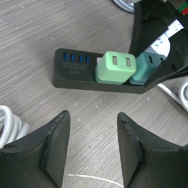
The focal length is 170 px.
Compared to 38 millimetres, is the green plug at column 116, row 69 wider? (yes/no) yes
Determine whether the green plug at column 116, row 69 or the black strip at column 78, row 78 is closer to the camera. green plug
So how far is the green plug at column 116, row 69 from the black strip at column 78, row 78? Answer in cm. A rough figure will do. 6
